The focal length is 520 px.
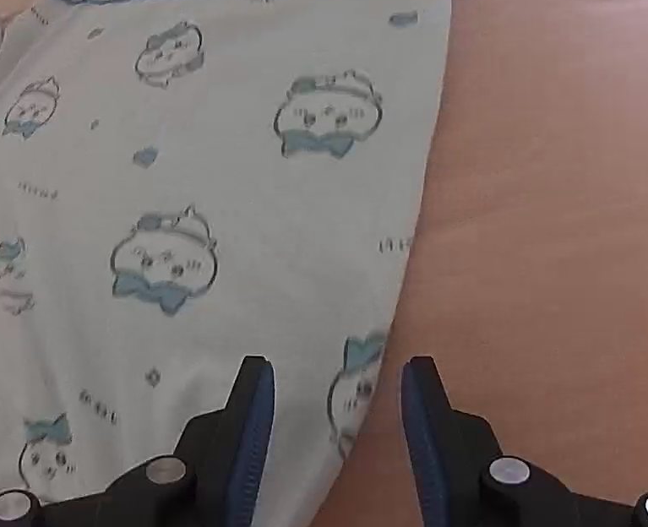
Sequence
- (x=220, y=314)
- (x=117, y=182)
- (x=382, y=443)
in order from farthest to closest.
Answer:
(x=117, y=182)
(x=220, y=314)
(x=382, y=443)

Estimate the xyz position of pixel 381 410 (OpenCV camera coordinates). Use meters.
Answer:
(0.016, 0.041, 0.140)

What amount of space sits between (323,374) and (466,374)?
0.040 metres

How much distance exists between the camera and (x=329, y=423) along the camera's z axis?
14.0 cm

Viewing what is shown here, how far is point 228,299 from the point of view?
6.50 inches

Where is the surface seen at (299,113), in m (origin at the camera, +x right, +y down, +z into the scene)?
(-0.009, -0.055, 0.187)

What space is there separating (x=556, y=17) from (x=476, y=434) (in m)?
0.166

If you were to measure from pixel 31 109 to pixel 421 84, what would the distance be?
0.681ft

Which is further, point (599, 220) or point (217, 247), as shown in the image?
point (217, 247)

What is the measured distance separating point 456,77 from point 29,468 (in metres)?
0.214

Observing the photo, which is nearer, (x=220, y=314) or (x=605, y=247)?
(x=605, y=247)

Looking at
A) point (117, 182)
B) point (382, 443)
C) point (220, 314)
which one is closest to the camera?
point (382, 443)

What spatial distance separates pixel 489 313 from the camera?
142 mm

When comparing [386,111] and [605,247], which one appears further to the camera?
[386,111]

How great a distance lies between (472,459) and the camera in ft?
0.264

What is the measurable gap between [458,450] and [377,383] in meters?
0.061

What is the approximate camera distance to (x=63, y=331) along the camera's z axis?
0.180m

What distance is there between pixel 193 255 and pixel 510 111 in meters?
0.119

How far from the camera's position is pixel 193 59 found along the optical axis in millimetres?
218

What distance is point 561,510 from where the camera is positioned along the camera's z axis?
0.213 ft

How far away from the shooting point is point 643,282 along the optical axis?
0.429 feet

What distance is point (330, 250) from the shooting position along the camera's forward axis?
162 millimetres

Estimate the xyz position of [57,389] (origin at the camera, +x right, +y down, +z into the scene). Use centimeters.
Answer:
(-9.8, 4.7, 17.1)
